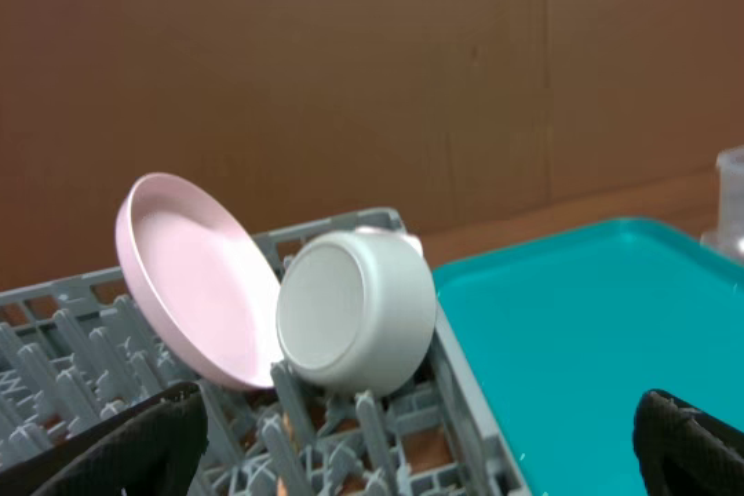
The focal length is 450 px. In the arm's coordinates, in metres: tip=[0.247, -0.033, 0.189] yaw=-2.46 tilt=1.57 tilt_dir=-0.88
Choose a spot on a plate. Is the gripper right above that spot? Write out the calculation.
Plate: pixel (188, 298)
Where the gripper would land: below the picture
Gap right in the picture ≈ -0.187 m
Gap up in the picture ≈ 0.207 m
Picture right, in the arm's axes = (cos(yaw), sin(yaw)) = (cos(-2.46), sin(-2.46)) = (-0.777, -0.630)
Picture up, in the arm's axes = (-sin(yaw), cos(yaw)) = (0.630, -0.777)
Move = gap right · picture right + gap up · picture up = -0.187 · (-0.777, -0.630) + 0.207 · (0.630, -0.777) = (0.276, -0.043) m
Goal = tip + move = (0.247, -0.033) + (0.276, -0.043) = (0.523, -0.076) m
Length of the move = √(0.276² + (-0.043)²) = 0.279 m
Lined up (within 0.02 m)? 0.279 ≥ 0.02, so no
